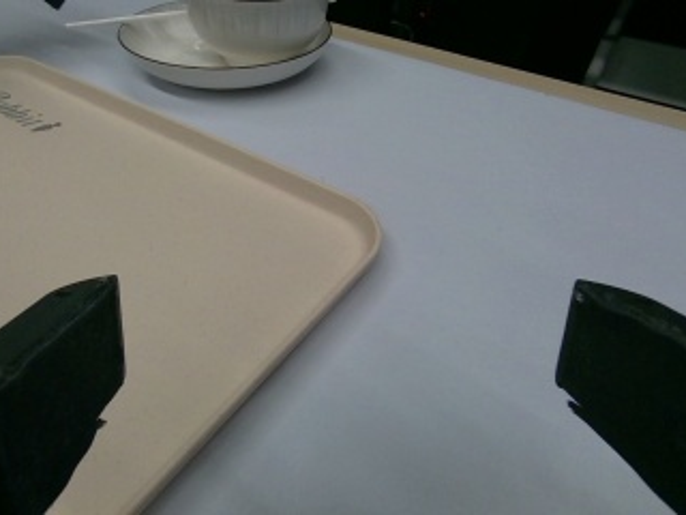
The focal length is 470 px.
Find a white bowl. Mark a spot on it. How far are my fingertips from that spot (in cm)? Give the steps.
Where the fingertips would meet: at (329, 284), depth ≈ 11.2 cm
White bowl: at (247, 26), depth ≈ 34.9 cm
Forward = object depth - fingertip depth = 34.9 - 11.2 = 23.7 cm
Right of the fingertips ≈ -4.3 cm
Down from the fingertips ≈ -17.9 cm
Distance = sqrt(forward^2 + right^2 + down^2) = sqrt(23.7^2 + (-4.3)^2 + (-17.9)^2) = 30.0 cm
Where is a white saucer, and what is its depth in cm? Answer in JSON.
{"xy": [159, 37], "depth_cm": 41.1}
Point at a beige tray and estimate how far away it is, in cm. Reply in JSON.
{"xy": [24, 187], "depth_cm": 27.3}
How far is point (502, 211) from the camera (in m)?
0.262
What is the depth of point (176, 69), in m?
0.347
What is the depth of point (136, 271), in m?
0.225
